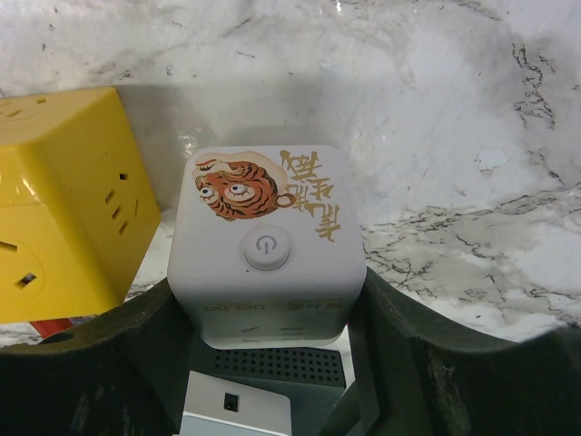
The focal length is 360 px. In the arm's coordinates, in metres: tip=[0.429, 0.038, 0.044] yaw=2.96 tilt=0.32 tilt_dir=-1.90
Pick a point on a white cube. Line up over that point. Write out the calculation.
White cube: pixel (268, 241)
Spot straight below the gripper: (279, 267)
Offset right in the picture: about -0.003 m
Offset up in the picture: about 0.036 m
Picture right, in the arm's axes = (cos(yaw), sin(yaw)) = (cos(2.96), sin(2.96)) = (-0.984, 0.181)
Picture up, in the arm's axes = (-sin(yaw), cos(yaw)) = (-0.181, -0.984)
Move = offset right * picture right + offset up * picture up = -0.003 * (-0.984, 0.181) + 0.036 * (-0.181, -0.984) = (-0.004, -0.036) m
Target = tip + move = (0.429, 0.038) + (-0.004, -0.036) = (0.425, 0.002) m
Length of the move = sqrt((-0.004)^2 + (-0.036)^2) = 0.036 m
Lined up already (within 0.02 m)? 0.036 >= 0.02, so no
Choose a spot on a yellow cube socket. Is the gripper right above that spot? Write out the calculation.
Yellow cube socket: pixel (64, 200)
Spot straight below the gripper: (279, 267)
Offset right in the picture: about -0.057 m
Offset up in the picture: about 0.051 m
Picture right, in the arm's axes = (cos(yaw), sin(yaw)) = (cos(2.96), sin(2.96)) = (-0.984, 0.181)
Picture up, in the arm's axes = (-sin(yaw), cos(yaw)) = (-0.181, -0.984)
Move = offset right * picture right + offset up * picture up = -0.057 * (-0.984, 0.181) + 0.051 * (-0.181, -0.984) = (0.047, -0.061) m
Target = tip + move = (0.429, 0.038) + (0.047, -0.061) = (0.476, -0.023) m
Length of the move = sqrt(0.047^2 + (-0.061)^2) = 0.077 m
Lined up (within 0.02 m)? 0.077 >= 0.02, so no
